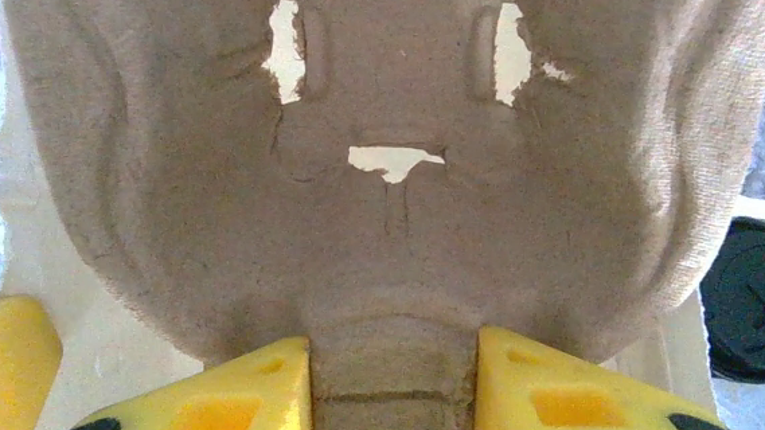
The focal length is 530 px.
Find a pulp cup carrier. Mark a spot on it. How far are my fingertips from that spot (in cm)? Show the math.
Where the fingertips would meet: pixel (393, 361), depth ≈ 9.3 cm
Pulp cup carrier: pixel (386, 82), depth ≈ 11.0 cm
Ahead = object depth − fingertip depth = 11.0 − 9.3 = 1.7 cm
Right of the fingertips ≈ -0.1 cm
Down from the fingertips ≈ -5.2 cm
Distance = √(ahead² + right² + down²) = √(1.7² + (-0.1)² + (-5.2)²) = 5.5 cm
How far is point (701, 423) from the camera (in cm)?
6.1
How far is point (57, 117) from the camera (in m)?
0.074
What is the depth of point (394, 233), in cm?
10.1
